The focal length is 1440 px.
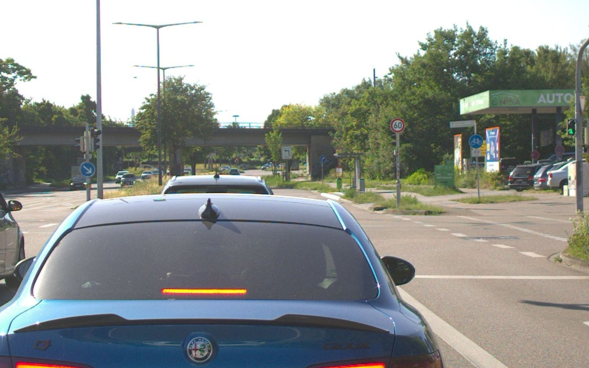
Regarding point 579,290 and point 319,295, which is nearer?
point 319,295

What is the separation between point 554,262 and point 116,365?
2063 centimetres

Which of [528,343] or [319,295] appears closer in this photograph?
[319,295]

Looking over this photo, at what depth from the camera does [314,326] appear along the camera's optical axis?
489cm

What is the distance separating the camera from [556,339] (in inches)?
537

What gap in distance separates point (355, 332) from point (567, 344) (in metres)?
8.80

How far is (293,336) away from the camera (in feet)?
15.0

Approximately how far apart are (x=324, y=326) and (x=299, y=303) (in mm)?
176

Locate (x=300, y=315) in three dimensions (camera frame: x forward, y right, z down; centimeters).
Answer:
(490, 2, 44)

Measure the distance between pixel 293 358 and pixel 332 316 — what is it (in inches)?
15.1

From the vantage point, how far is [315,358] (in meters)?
4.59

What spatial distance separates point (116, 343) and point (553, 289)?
15.4 m

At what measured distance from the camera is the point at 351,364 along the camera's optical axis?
4647 millimetres

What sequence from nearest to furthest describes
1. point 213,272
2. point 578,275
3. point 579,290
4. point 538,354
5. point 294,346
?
1. point 294,346
2. point 213,272
3. point 538,354
4. point 579,290
5. point 578,275

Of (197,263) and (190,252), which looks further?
(190,252)

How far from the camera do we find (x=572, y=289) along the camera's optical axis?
1937 cm

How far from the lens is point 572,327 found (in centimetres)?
1491

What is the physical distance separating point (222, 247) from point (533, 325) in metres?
10.3

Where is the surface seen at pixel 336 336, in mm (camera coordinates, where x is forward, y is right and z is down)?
(4613, 135, 484)

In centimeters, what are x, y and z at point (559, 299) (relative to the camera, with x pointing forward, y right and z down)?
(1804, 330, 142)

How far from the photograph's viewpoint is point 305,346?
4559mm

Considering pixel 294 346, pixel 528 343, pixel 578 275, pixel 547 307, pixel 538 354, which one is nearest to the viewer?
pixel 294 346

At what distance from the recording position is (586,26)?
997 inches
